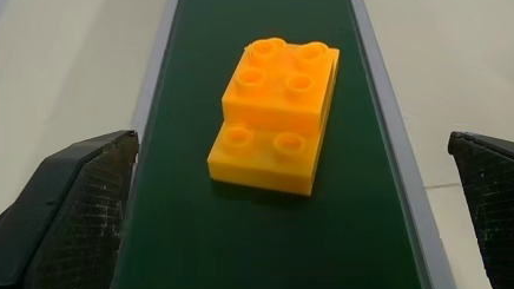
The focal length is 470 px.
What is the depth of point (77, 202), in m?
0.070
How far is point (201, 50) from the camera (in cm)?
18.4
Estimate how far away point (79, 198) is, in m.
0.071
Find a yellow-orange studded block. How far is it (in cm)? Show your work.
Pixel: (274, 115)
Opposite edges: (257, 186), (289, 44)
Size in pixels = sqrt((289 - 257)^2 + (186 - 44)^2) = 146 px
Actual size: about 4.4 cm
Distance = focal length * actual size / size in pixels = 470 * 4.4 / 146 = 14.2 cm
